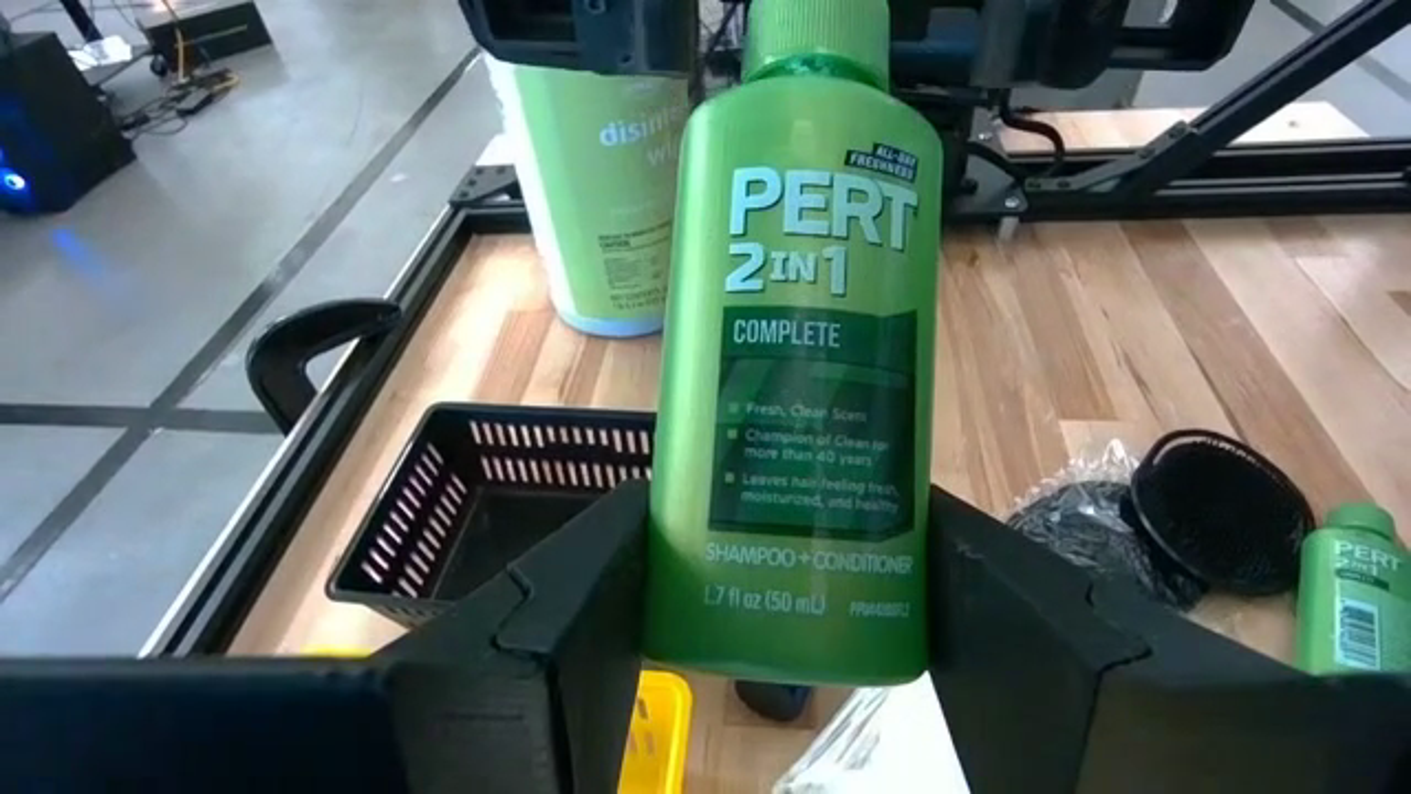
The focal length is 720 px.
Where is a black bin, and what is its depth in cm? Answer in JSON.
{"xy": [508, 497], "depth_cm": 38.5}
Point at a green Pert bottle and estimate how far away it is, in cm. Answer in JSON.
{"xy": [803, 331], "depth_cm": 8.8}
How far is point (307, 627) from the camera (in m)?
0.341
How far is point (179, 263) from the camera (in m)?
2.300
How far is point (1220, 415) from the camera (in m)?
0.383
